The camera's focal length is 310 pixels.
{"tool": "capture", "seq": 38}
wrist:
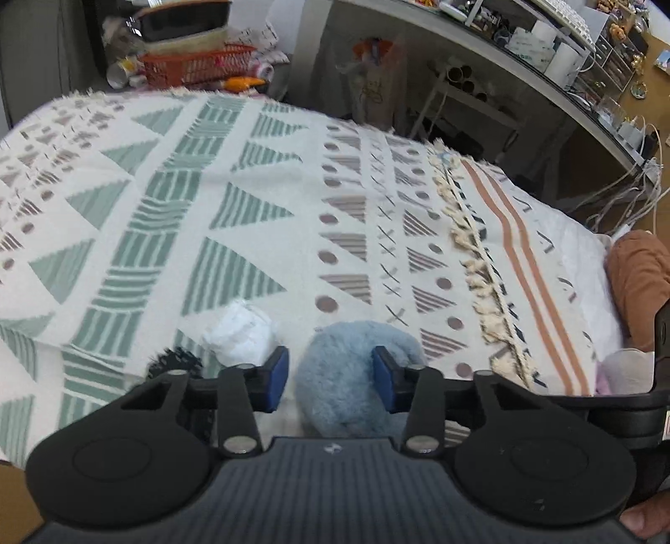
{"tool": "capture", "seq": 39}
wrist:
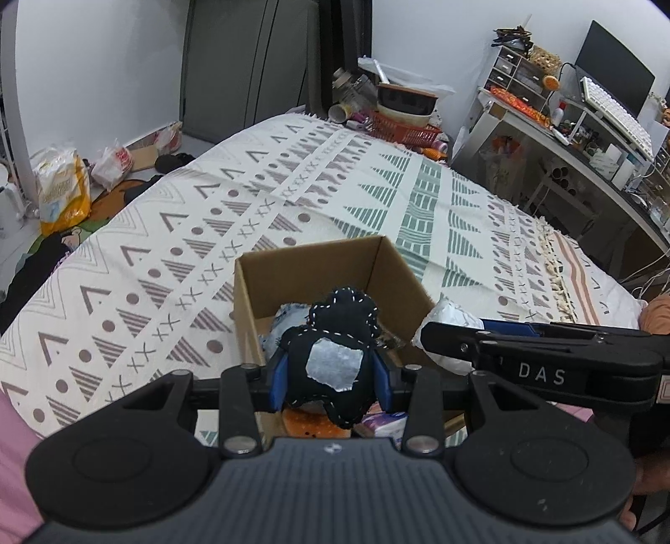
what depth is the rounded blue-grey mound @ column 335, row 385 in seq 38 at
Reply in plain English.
It's about 13.3 cm away.
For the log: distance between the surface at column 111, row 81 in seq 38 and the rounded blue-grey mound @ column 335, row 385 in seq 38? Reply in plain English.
Roughly 74.0 cm in a straight line.
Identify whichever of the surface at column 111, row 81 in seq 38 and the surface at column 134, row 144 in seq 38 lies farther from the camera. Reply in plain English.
The surface at column 111, row 81 in seq 38 is deeper.
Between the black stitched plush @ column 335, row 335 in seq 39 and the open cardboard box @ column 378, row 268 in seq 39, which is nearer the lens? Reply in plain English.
The black stitched plush, I think.
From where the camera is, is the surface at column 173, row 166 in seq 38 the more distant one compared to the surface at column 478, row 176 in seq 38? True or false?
false
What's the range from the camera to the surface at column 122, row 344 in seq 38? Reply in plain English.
Its depth is about 17.2 cm.
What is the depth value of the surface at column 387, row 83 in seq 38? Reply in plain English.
It's roughly 63.2 cm from the lens.
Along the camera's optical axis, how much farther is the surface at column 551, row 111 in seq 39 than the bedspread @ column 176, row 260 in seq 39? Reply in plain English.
by 41.6 cm
